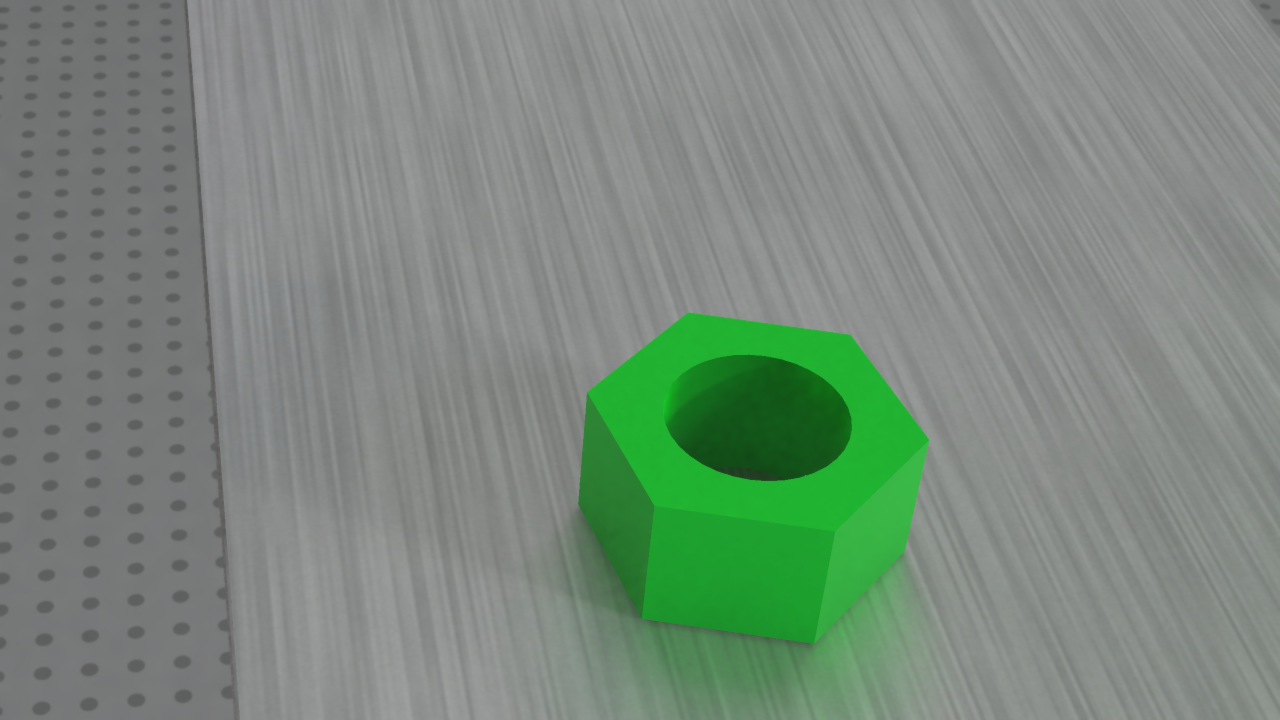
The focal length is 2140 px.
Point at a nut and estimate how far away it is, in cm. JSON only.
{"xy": [740, 528], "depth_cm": 26.2}
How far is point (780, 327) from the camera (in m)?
0.29
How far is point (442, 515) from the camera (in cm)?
28.6
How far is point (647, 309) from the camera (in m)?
0.32
